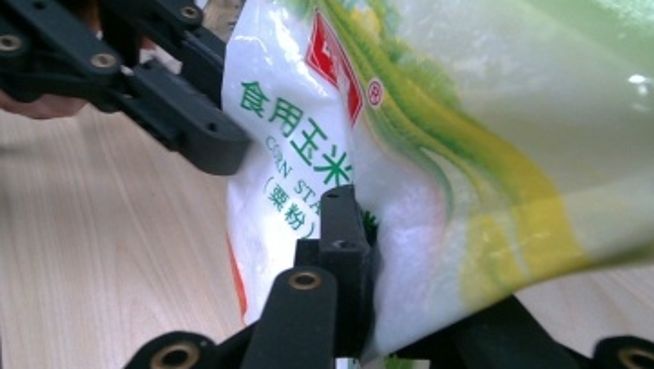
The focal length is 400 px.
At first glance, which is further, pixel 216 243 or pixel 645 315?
pixel 216 243

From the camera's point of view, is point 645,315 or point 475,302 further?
point 645,315

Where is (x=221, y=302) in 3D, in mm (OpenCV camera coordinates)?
(-54, 60, 199)

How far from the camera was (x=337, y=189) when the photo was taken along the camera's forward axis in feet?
0.366

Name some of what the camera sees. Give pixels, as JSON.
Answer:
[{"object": "bag", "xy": [448, 107]}]

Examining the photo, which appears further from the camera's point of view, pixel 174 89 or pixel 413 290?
pixel 174 89

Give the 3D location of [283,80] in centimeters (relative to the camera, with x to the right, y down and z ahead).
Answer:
(-1.3, -3.2, 12.2)

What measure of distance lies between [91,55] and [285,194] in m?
0.076

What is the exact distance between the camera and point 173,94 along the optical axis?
11.8 cm

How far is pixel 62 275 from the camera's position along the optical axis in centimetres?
22.3

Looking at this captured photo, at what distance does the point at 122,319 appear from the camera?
20.2cm

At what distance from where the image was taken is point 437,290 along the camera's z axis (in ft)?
0.218

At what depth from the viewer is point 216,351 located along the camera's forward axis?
5.6cm

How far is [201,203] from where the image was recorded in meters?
0.240

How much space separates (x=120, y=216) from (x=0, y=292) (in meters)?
0.074

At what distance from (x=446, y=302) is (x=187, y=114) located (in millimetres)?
90

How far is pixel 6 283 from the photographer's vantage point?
8.87 inches

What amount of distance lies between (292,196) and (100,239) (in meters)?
0.158
